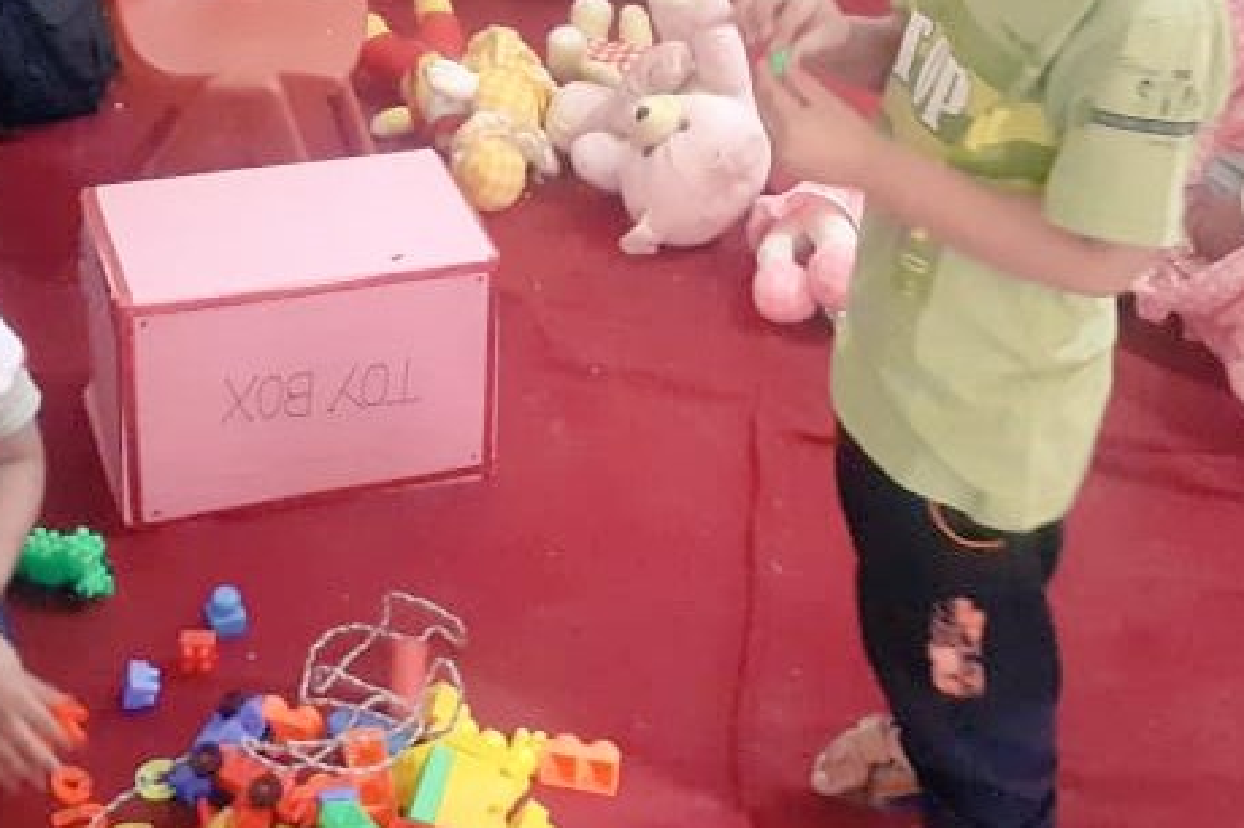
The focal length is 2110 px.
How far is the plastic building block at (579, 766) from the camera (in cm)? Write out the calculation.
Opposite edges: (539, 758), (622, 771)
True span ~ 7.1 cm
Apparent span = sqrt((622 - 539)**2 + (771 - 758)**2) = 84 px
Depth = focal length * true span / apparent span = 2110 * 7.1 / 84 = 178.3 cm
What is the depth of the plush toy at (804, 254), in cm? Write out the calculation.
Opposite edges: (804, 182), (804, 324)
True span ~ 16.5 cm
Apparent span = 324 - 182 = 142 px
Depth = focal length * true span / apparent span = 2110 * 16.5 / 142 = 245.2 cm
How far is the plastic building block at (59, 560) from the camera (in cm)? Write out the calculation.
Opposite edges: (14, 574), (114, 574)
True span ~ 9.4 cm
Apparent span = 114 - 14 = 100 px
Depth = focal length * true span / apparent span = 2110 * 9.4 / 100 = 198.3 cm
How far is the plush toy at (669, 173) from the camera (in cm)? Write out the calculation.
Opposite edges: (570, 163), (771, 163)
True span ~ 24.4 cm
Apparent span = 771 - 570 = 201 px
Depth = focal length * true span / apparent span = 2110 * 24.4 / 201 = 256.1 cm
